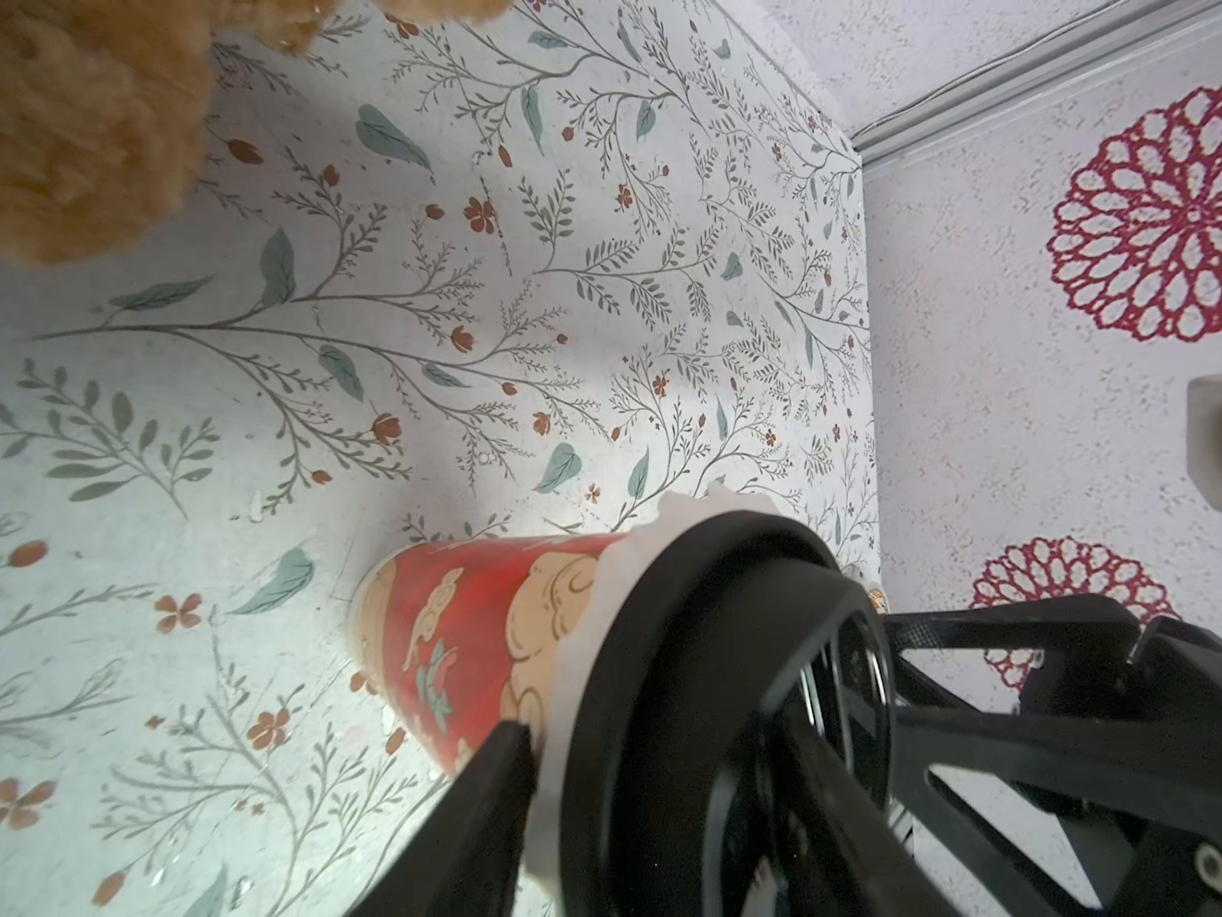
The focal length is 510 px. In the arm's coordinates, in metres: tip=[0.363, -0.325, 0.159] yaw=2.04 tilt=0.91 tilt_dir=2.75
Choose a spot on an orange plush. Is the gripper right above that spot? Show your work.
Orange plush: at (84, 74)
Spot straight below the gripper: (663, 744)
Error right in the image ≈ -0.086 m
Error up in the image ≈ 0.129 m
Image right, in the arm's axes = (cos(yaw), sin(yaw)) = (cos(2.04), sin(2.04)) = (-0.452, 0.892)
Image up, in the arm's axes = (-sin(yaw), cos(yaw)) = (-0.892, -0.452)
Move = error right × image right + error up × image up = -0.086 × (-0.452, 0.892) + 0.129 × (-0.892, -0.452) = (-0.076, -0.135) m
Target = tip + move = (0.363, -0.325) + (-0.076, -0.135) = (0.287, -0.460) m
Distance to move = √((-0.076)² + (-0.135)²) = 0.155 m
Lined up (within 0.02 m)? 0.155 ≥ 0.02, so no
